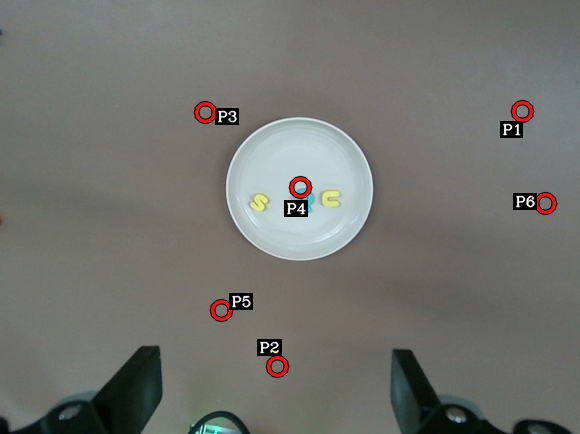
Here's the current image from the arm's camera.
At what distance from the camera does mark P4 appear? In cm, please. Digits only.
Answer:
54.9
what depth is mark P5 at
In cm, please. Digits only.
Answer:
61.2
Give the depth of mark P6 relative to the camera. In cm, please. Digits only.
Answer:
53.9
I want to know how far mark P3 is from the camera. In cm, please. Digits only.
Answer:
53.1
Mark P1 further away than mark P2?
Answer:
No
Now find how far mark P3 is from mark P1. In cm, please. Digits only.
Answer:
42.5
